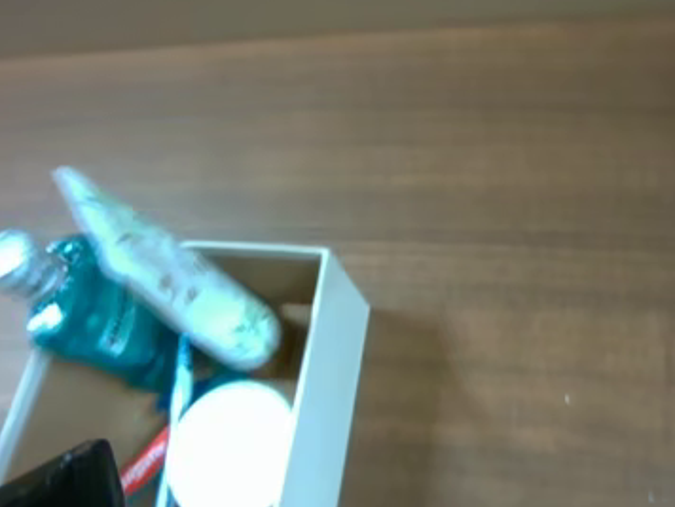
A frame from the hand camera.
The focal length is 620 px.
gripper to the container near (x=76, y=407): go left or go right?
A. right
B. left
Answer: B
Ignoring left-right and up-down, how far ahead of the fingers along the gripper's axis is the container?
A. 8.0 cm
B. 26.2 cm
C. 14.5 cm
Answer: B
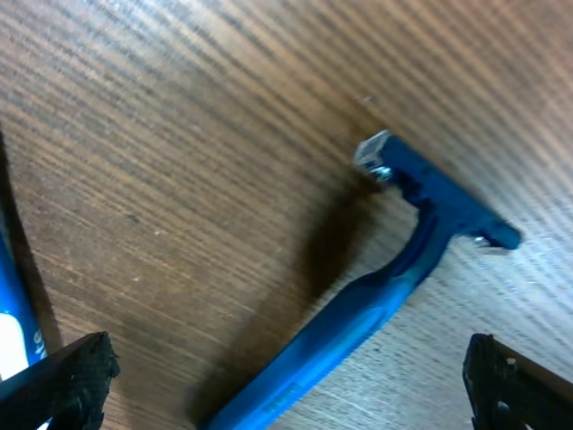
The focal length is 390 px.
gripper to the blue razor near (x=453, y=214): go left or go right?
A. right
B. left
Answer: A
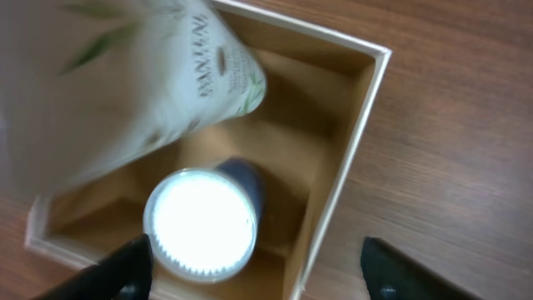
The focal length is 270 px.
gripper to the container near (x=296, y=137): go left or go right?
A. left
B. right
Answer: B
